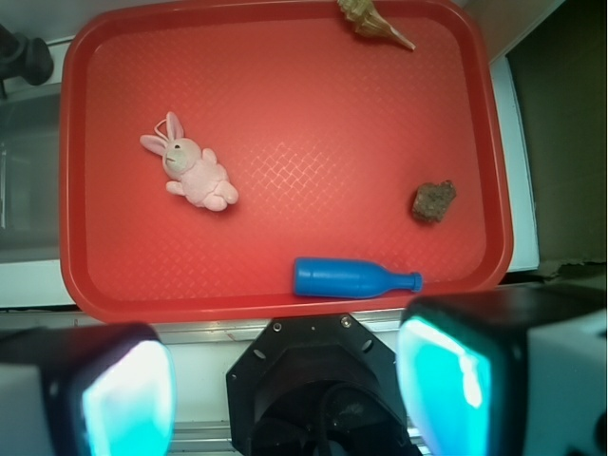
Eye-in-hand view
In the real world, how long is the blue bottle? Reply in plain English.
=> Estimated 11.2 cm.
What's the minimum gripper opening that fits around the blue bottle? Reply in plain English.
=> Looks like 3.1 cm.
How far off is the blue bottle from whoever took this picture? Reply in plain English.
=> Approximately 26.1 cm.
